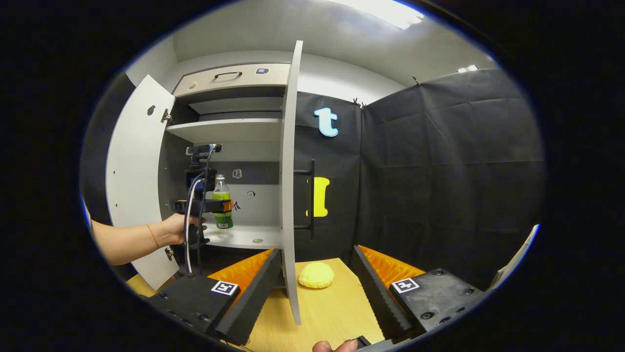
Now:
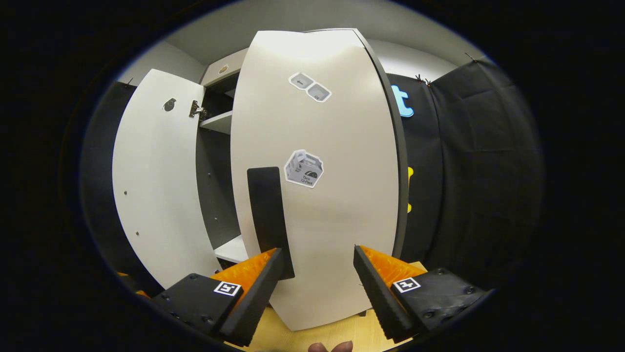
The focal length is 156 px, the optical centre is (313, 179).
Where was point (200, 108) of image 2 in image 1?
[169, 116]
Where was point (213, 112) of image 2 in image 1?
[176, 120]
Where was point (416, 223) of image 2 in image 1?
[336, 226]
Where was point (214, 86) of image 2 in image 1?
[182, 98]
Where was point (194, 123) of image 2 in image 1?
[162, 128]
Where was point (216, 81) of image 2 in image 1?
[185, 95]
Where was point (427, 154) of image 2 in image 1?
[345, 168]
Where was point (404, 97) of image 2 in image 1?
[333, 118]
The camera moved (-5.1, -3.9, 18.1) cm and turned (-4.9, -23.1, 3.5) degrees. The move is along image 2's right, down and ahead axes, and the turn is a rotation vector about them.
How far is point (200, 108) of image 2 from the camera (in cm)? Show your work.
In image 1: (169, 116)
Lens distortion: too large to triangulate
Estimated depth: about 31.3 cm
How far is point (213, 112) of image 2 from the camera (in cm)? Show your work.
In image 1: (176, 120)
Lens distortion: too large to triangulate
Estimated depth: about 38.0 cm
